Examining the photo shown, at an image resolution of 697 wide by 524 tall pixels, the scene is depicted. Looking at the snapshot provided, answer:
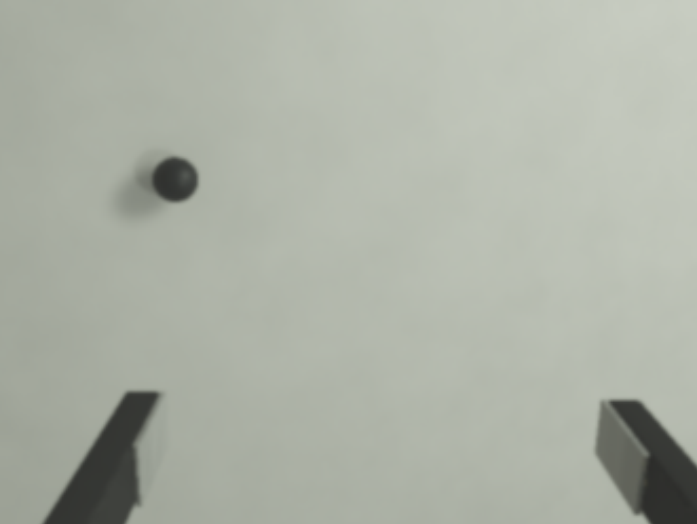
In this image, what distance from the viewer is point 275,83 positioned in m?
0.427

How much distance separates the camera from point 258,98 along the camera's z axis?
0.426 metres

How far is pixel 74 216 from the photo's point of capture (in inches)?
15.93

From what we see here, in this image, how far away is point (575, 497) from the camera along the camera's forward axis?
62.0cm

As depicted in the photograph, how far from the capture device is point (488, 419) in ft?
1.841

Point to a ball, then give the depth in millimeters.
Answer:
[174, 180], 394 millimeters

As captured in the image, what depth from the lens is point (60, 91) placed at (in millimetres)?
384

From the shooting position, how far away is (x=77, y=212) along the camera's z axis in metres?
0.404
